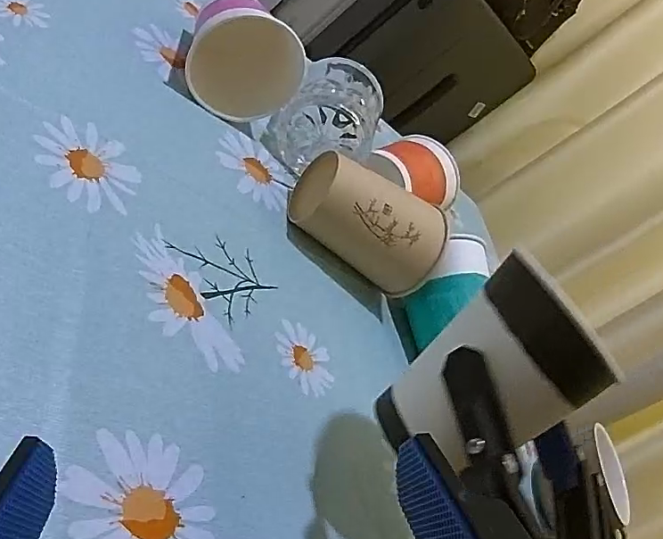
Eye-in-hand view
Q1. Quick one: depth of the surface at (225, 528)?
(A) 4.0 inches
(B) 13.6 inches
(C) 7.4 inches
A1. C

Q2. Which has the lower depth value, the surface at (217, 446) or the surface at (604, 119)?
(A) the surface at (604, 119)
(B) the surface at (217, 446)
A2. B

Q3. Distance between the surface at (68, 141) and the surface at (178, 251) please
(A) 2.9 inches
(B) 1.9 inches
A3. A

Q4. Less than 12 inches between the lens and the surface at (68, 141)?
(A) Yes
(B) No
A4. A

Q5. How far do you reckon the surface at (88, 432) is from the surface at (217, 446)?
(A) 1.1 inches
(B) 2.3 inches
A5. B

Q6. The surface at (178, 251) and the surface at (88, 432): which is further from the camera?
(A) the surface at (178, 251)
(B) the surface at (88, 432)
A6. A

